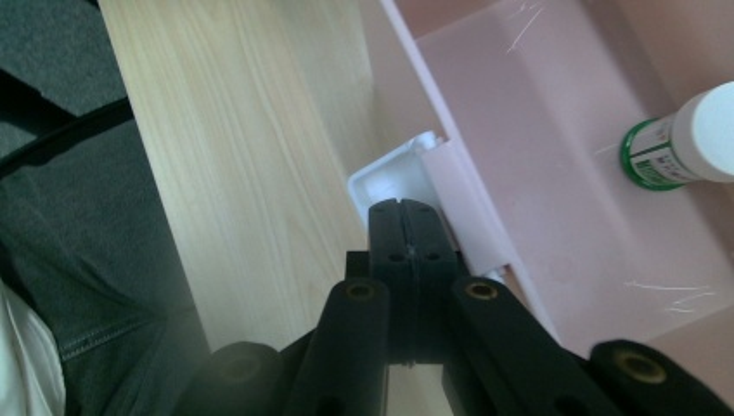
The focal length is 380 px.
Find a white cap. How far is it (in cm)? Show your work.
Location: (705, 117)
Endpoints: (702, 94), (702, 177)
Size in pixels = 177 − 94 = 83 px
Actual size ≈ 3.4 cm
Distance = focal length × actual size ÷ size in pixels = 380 × 3.4 ÷ 83 = 15.6 cm
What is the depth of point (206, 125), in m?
0.23
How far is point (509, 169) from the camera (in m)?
0.21
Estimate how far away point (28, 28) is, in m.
1.00
